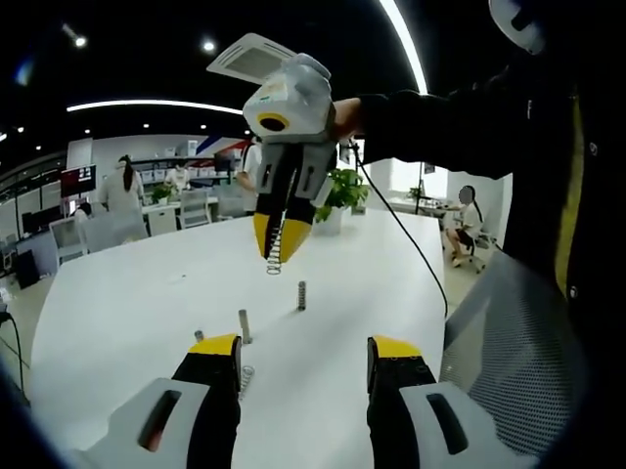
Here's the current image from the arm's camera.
camera-to-point at [293, 227] distance:
19.7cm.
viewer distance to the point at [244, 411]:
16.4cm.
nearer item, the point at [428, 202] vs the point at [426, 338]:
The point at [426, 338].
the point at [377, 263] camera range:
61.1cm.
3D distance between the point at [189, 341] and the point at [426, 338]:
38.7cm.
depth at the point at [189, 341]:
26.2cm.
the point at [258, 320] depth value:
33.7cm.
the point at [377, 263] → the point at [293, 227] length:
47.7cm.
